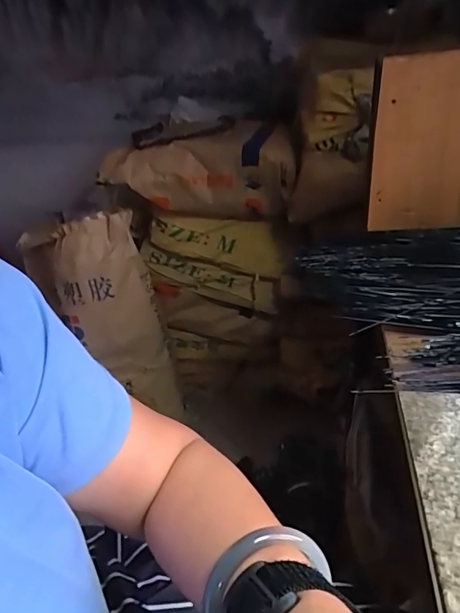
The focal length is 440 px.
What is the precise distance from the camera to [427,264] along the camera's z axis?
0.577m

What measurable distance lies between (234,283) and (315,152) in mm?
439

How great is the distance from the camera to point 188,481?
28.6 cm

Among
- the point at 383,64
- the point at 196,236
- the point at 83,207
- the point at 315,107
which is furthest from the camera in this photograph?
the point at 83,207

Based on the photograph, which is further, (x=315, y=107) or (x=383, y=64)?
(x=315, y=107)

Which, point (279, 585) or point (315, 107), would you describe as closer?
point (279, 585)

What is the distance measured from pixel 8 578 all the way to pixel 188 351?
4.512 ft

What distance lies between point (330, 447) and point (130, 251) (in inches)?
32.74

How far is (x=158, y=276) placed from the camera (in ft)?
4.679

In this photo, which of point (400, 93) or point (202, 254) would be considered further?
point (202, 254)

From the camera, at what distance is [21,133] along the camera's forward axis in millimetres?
1888

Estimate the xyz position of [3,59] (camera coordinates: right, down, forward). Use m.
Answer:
(-0.886, -0.963, 1.731)

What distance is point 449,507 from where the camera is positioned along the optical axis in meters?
0.342

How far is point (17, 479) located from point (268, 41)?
1.638 meters

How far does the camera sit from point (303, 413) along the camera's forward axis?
141.7 cm

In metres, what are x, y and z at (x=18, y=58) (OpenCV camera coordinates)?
(-0.806, -0.944, 1.688)

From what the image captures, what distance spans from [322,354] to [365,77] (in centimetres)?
76.9

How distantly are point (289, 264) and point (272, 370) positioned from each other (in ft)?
1.415

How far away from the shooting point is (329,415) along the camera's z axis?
4.491 ft

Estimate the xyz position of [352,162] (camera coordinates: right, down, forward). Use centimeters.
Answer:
(30.7, -36.0, 111.1)

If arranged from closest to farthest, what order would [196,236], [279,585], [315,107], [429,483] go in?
[279,585] → [429,483] → [315,107] → [196,236]

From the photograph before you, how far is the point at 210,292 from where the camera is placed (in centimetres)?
141.0

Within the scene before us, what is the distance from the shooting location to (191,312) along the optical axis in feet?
4.884
